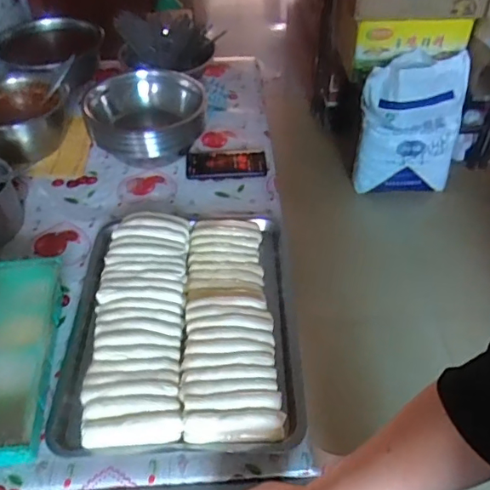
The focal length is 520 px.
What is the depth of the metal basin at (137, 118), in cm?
109.3
